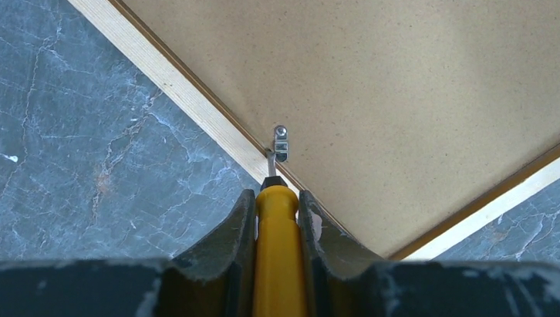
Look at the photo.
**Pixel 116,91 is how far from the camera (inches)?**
It's roughly 8 in from the lens.

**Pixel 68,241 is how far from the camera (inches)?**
It's roughly 10 in from the lens.

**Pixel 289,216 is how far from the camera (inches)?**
It's roughly 4 in from the lens.

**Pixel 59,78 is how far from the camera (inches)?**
It's roughly 8 in from the lens.

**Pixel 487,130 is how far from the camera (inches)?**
It's roughly 8 in from the lens.

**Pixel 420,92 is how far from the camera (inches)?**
It's roughly 8 in from the lens.

